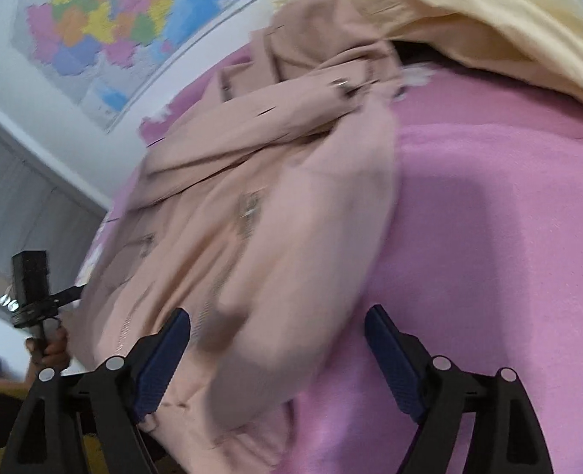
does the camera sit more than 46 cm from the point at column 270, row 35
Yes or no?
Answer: No
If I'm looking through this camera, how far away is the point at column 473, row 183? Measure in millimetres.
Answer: I'd say 129 mm.
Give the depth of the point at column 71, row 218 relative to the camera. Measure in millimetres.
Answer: Depth: 1011 mm.
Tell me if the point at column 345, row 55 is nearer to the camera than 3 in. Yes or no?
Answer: No
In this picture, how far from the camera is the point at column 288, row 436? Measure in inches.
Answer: 4.1 in or so.
